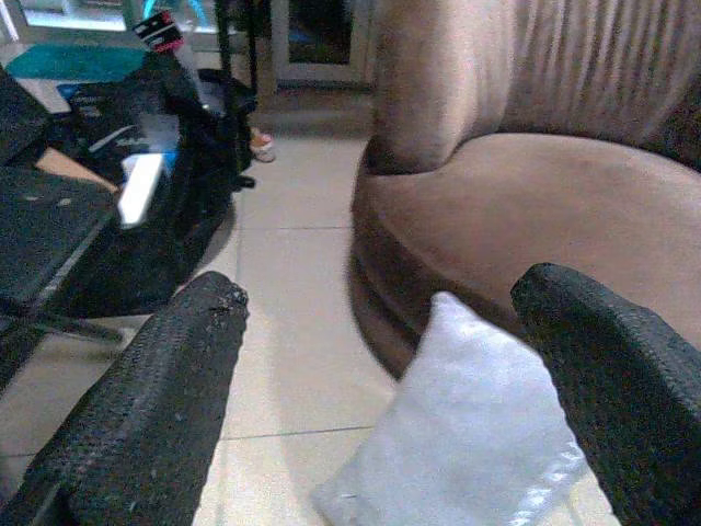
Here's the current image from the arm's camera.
Am I right that point (359, 306) is closer to the camera than point (226, 83), or not?
[a] No [b] Yes
-> b
Who is nearer to the camera, point (670, 398) or point (601, 238)?
[a] point (601, 238) [b] point (670, 398)
-> b
Can you tell how far point (615, 406) is from the camera?
[a] 0.146 m [b] 0.071 m
-> b
What distance is there between point (670, 398) and point (226, 83)?
[a] 1.147 m [b] 0.532 m
-> a
Which one is more distant from the lens: point (497, 477) or point (586, 193)?
[a] point (497, 477) [b] point (586, 193)
-> b
What's the as-the-crow-flies distance from point (359, 306) to point (586, 193)?
[a] 0.279 m [b] 0.466 m
-> b
